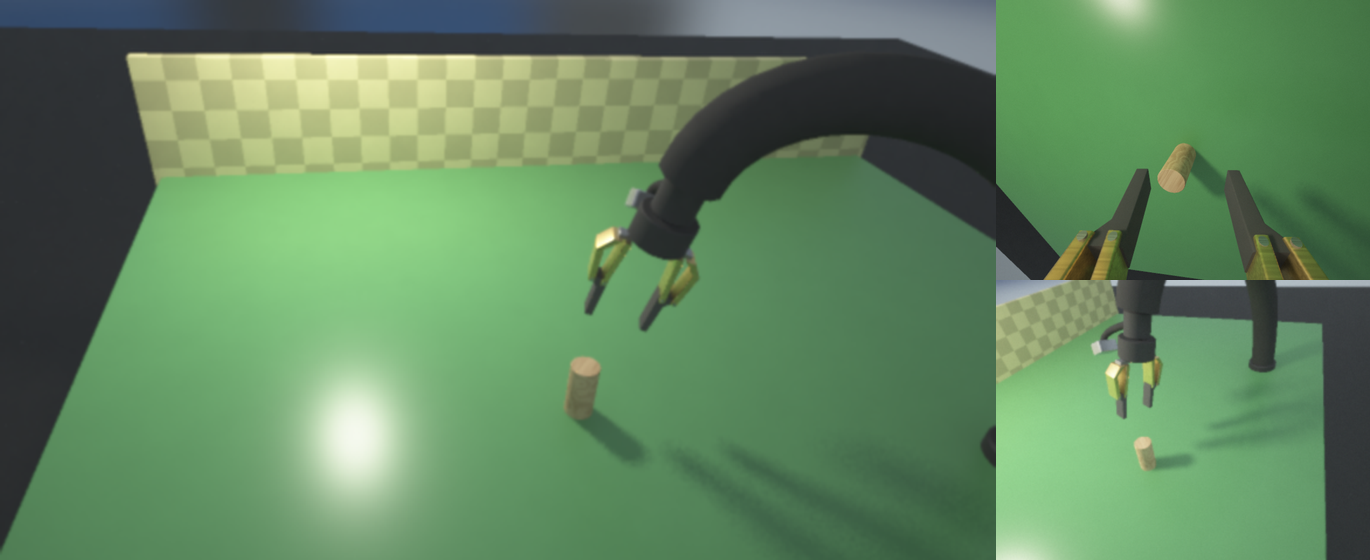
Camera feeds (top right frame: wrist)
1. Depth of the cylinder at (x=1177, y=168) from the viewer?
Maybe 18.9 cm.
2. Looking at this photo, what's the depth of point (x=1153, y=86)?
Maybe 22.2 cm.
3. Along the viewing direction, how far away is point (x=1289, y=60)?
That's 17.2 cm.
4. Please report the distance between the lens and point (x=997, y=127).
Estimated at 35.2 cm.
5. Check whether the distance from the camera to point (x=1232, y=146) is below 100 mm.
Nope
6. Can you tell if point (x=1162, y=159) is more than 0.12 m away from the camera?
Yep
